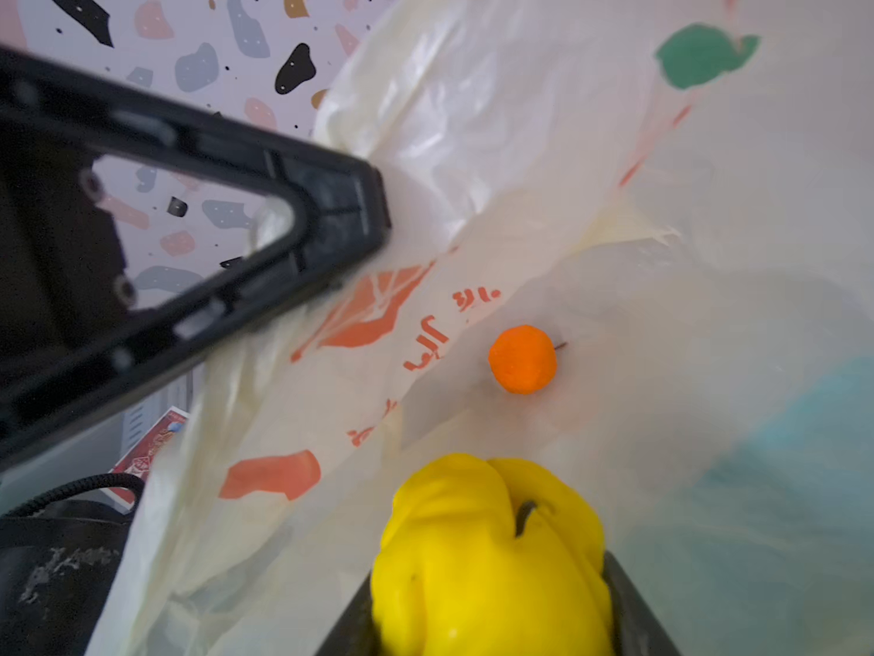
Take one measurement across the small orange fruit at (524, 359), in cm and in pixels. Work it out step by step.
Physical size: about 5.1 cm
Edges: (492, 371), (554, 349)
Size in the image = sqrt((554 - 492)^2 + (371 - 349)^2) = 66 px
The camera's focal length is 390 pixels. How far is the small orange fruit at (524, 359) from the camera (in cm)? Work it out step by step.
Depth = focal length * physical size / size in the image = 390 * 5.1 / 66 = 30.1 cm
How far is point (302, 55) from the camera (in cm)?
39.0
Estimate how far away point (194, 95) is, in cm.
37.4
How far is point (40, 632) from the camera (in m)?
0.208
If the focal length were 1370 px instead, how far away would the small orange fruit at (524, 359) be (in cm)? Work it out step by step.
Depth = focal length * physical size / size in the image = 1370 * 5.1 / 66 = 105.9 cm
